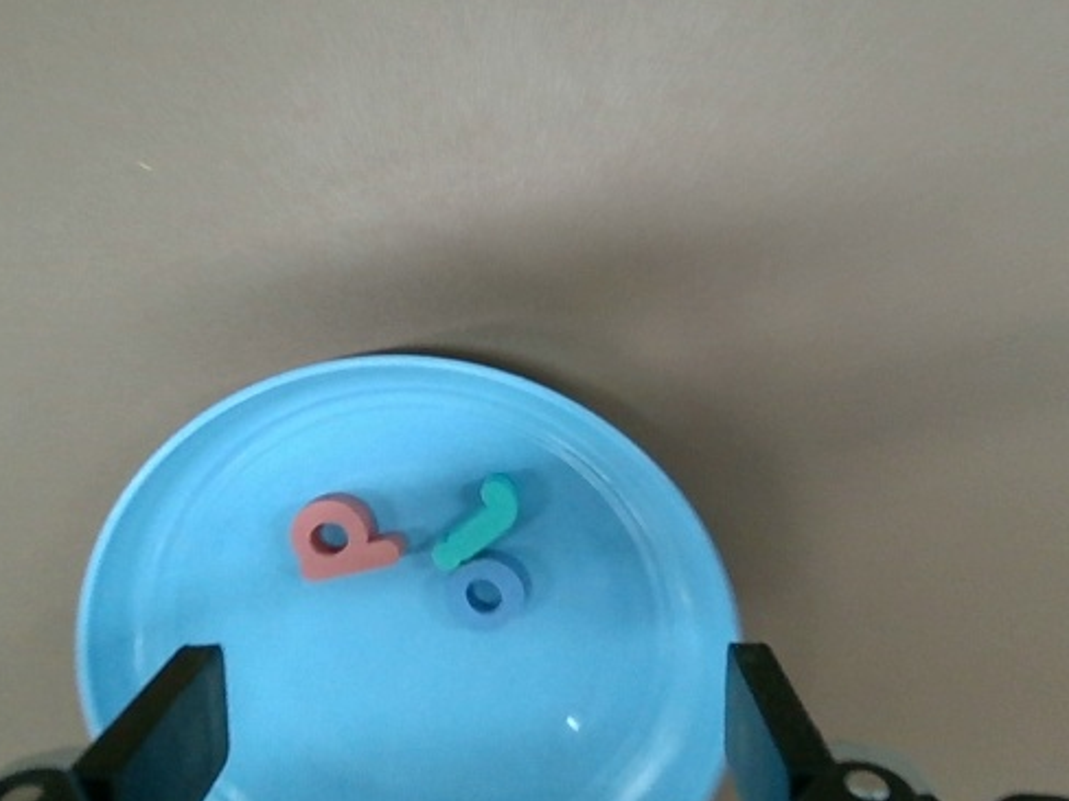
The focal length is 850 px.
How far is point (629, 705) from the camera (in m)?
0.27
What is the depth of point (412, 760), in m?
0.27
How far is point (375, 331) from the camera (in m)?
0.25
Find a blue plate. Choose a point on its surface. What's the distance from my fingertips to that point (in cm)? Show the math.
Where the fingertips would meet: pixel (479, 662), depth ≈ 16.4 cm
Blue plate: pixel (406, 732), depth ≈ 27.1 cm
Ahead = object depth − fingertip depth = 27.1 − 16.4 = 10.7 cm
Right of the fingertips ≈ -3.0 cm
Down from the fingertips ≈ 6.3 cm
Straight-line distance = √(ahead² + right² + down²) = √(10.7² + (-3.0)² + 6.3²) = 12.8 cm
